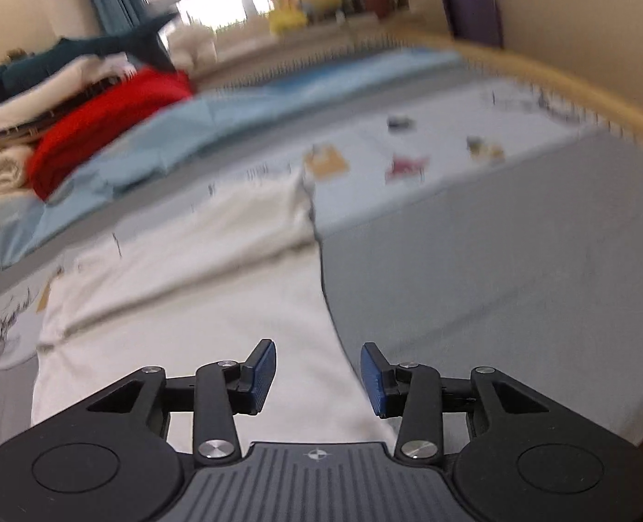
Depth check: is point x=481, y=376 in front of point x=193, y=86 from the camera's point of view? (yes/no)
yes

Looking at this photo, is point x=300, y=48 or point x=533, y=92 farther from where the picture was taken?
Point x=300, y=48, I'd say.

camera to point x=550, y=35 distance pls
The camera is 80.3 cm from point x=550, y=35.

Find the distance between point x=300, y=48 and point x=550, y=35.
roughly 99.4 cm

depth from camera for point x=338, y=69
Roughly 104.4 cm from the viewpoint.

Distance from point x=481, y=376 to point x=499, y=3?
Somewhere around 148.7 cm.

